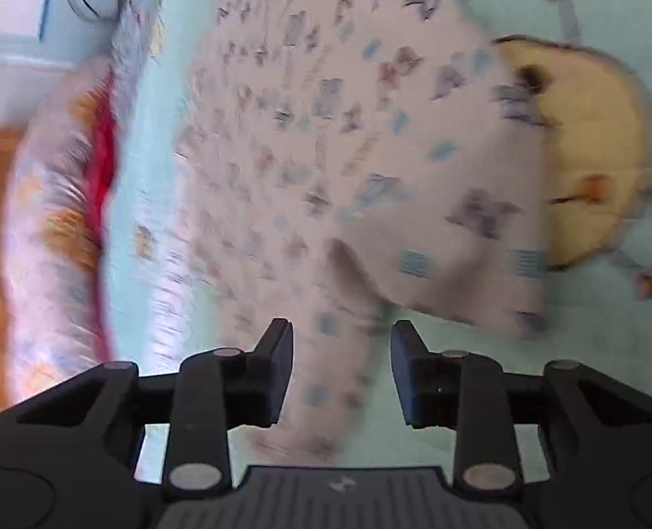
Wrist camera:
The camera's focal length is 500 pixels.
State how much farther from the camera the spot at pixel 168,28 is than the spot at pixel 241,163. Answer in a sentence.
=> My estimate is 322 millimetres.
State how much farther from the camera the spot at pixel 106,41 is than the spot at pixel 126,133. Answer in a sentence.
=> My estimate is 1243 millimetres.
State how much farther from the camera the spot at pixel 146,264 is than the spot at pixel 305,102. Answer in a sentence.
=> My estimate is 462 millimetres.
Let me check the distance from the spot at pixel 241,163 to the spot at pixel 168,28. Tell me briefly.
=> roughly 478 millimetres
Find the distance between the spot at pixel 3,24 and the camera. Answer in a sentence.
=> The spot at pixel 3,24 sits about 2003 millimetres away.
Could you tell me how far apart the spot at pixel 305,102 and the spot at pixel 126,133 really are? Tell me briefly.
=> 941 millimetres or so.
